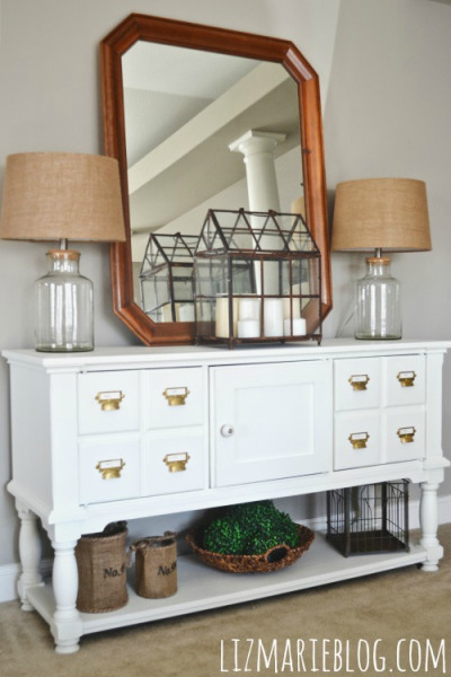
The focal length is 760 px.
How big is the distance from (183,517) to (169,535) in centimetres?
33

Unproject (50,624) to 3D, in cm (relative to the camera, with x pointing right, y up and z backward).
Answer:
(-49, -80, -212)

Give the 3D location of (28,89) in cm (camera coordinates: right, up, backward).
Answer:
(-62, 78, -240)

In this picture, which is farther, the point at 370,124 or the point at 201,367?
the point at 370,124

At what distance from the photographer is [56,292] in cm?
229

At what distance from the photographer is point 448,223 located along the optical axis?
323cm

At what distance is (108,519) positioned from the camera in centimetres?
210

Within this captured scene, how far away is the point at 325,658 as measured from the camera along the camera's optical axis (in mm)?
2020

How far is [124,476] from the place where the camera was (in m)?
2.11

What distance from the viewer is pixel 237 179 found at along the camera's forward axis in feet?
8.68

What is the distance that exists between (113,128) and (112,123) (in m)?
0.01

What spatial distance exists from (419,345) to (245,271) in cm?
64

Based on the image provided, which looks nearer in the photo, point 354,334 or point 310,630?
point 310,630

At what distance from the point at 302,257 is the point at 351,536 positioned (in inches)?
39.7

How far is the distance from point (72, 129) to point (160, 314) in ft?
2.17

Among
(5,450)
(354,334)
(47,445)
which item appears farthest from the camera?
(354,334)

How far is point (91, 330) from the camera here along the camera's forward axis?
2.32 meters

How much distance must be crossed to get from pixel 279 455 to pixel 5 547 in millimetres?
924

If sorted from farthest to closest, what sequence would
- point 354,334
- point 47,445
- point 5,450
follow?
point 354,334 > point 5,450 > point 47,445

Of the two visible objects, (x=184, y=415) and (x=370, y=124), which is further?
(x=370, y=124)

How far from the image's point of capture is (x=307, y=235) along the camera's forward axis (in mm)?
2766

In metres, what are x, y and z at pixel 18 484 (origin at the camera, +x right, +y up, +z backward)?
(-0.63, -0.45, -2.33)

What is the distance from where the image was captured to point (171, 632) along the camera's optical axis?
7.16ft
